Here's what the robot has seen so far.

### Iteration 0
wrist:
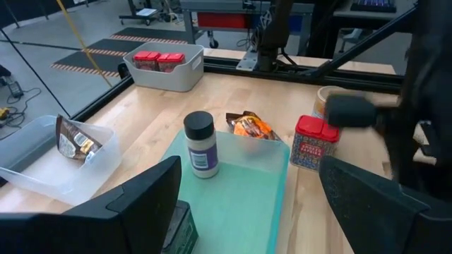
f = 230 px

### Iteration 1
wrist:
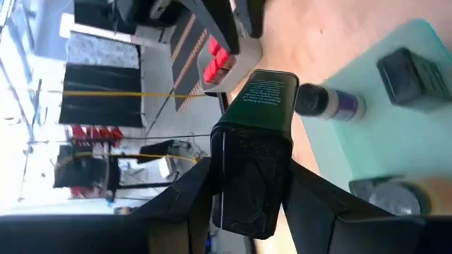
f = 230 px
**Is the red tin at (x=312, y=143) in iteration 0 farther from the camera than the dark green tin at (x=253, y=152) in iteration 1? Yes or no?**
yes

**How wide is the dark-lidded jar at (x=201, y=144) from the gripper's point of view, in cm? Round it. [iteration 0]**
5

